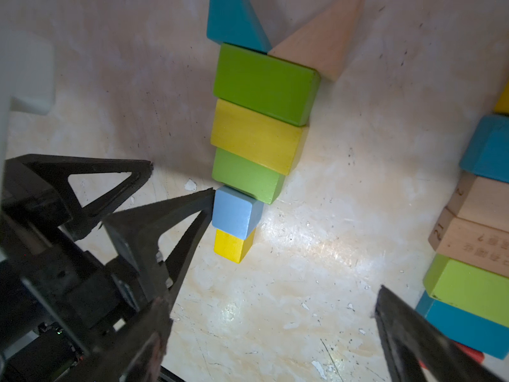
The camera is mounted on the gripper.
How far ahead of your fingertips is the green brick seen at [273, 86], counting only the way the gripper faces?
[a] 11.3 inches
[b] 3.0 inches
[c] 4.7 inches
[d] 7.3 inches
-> [b] 3.0 inches
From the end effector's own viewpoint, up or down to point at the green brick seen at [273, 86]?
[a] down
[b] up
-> [b] up
